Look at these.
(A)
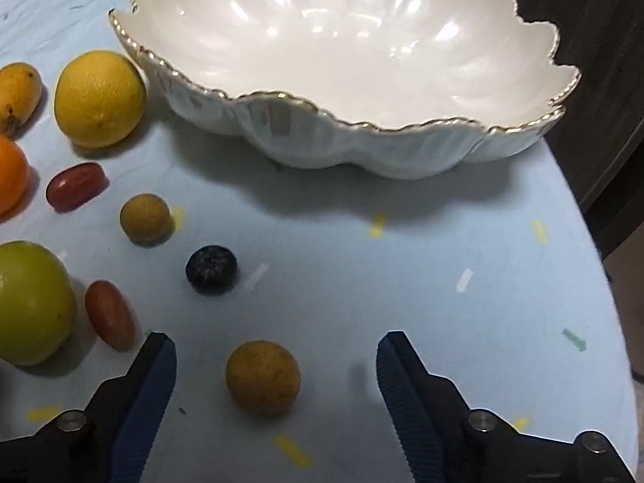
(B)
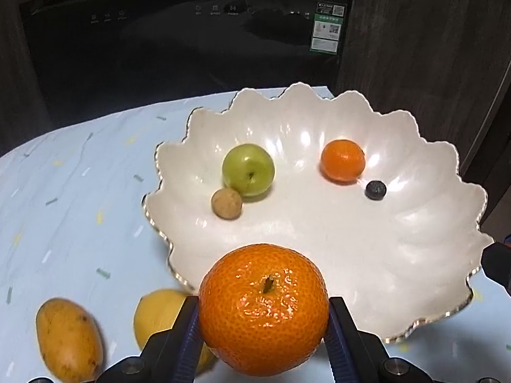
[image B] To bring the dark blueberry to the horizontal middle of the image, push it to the left.
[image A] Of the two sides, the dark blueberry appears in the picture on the left.
